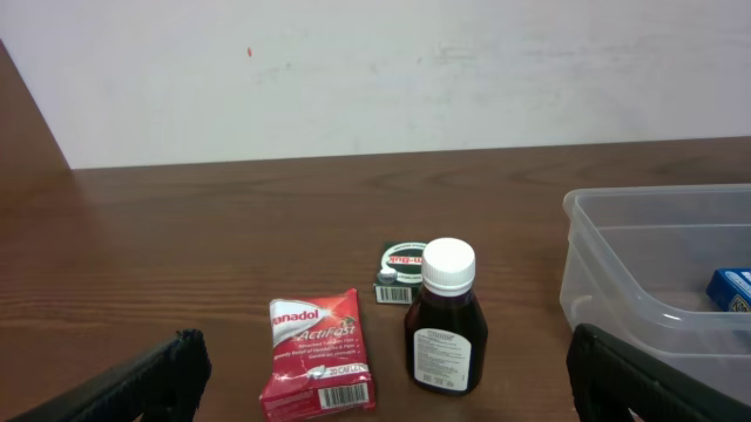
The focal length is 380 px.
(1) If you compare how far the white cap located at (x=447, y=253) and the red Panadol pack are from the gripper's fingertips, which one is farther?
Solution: the red Panadol pack
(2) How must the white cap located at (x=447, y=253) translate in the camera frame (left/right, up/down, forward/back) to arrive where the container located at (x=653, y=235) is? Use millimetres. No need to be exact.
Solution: right by 179 mm, up by 5 mm, forward by 87 mm
